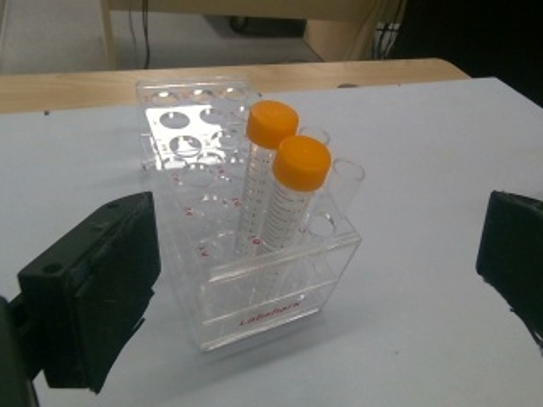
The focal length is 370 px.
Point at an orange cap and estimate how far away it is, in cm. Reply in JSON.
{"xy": [301, 165], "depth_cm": 13.3}
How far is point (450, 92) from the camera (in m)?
0.493
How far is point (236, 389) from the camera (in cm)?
18.8
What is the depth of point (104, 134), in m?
0.306
